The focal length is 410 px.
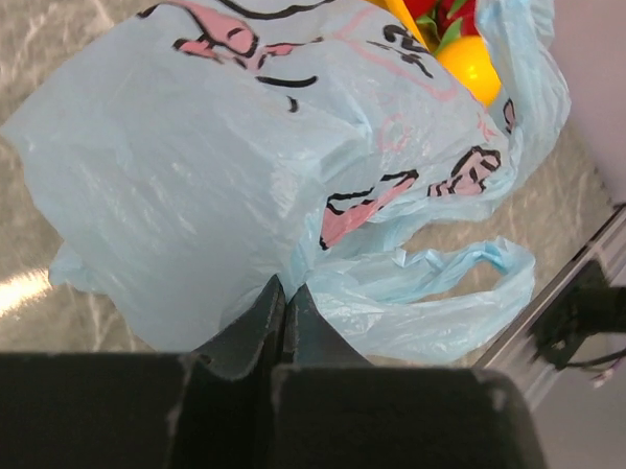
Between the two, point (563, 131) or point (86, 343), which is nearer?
point (86, 343)

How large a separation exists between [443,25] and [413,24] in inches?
3.78

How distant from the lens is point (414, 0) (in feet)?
1.41

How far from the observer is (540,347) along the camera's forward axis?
0.52m

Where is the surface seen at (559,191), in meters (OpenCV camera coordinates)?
(0.373, -0.065, 0.619)

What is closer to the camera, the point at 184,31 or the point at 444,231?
the point at 184,31

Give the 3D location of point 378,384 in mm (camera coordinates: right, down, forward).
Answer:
(5, 12, 33)

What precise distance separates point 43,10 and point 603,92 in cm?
78.7

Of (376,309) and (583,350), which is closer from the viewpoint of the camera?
(376,309)

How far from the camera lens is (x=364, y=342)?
16.5 cm

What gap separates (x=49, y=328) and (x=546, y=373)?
1.800ft

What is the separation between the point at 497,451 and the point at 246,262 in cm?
11.2

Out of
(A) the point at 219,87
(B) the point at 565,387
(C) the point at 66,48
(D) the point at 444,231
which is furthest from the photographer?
(B) the point at 565,387

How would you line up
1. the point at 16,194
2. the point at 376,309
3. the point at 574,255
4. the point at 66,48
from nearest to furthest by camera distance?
the point at 376,309 < the point at 16,194 < the point at 66,48 < the point at 574,255

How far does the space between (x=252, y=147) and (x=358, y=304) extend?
76mm

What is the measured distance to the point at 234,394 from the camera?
4.5 cm

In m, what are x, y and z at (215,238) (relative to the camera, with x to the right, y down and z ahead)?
(-0.033, 0.001, 0.137)

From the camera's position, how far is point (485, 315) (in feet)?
0.59

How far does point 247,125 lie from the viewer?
0.13 m

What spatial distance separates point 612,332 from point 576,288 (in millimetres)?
72

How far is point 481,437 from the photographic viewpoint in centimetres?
3.0

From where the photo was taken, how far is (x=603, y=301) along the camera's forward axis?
52.1 cm

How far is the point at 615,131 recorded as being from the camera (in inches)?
27.26
